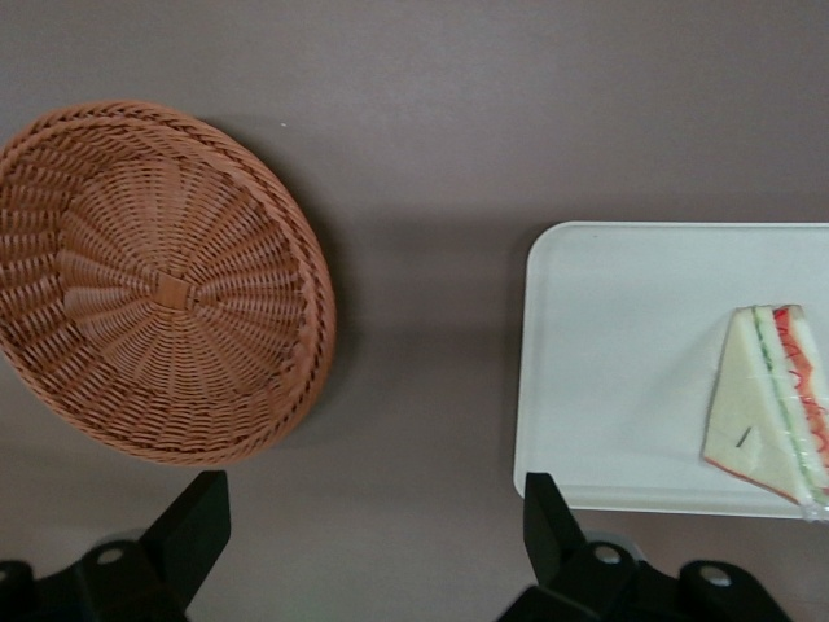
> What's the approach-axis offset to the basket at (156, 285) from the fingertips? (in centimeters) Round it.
27 centimeters ahead.
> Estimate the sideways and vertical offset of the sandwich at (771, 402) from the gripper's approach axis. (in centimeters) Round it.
The gripper should go 27 centimeters right and 4 centimeters down.
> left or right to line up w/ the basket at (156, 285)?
That's left.
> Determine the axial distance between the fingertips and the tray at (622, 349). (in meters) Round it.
Approx. 0.26 meters.
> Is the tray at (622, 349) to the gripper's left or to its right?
Going by the photo, right.
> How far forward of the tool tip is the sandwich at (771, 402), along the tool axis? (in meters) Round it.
0.19 meters ahead.
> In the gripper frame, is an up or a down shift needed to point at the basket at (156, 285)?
To aim directly at the basket at (156, 285), the end effector must shift, in its own frame, up.
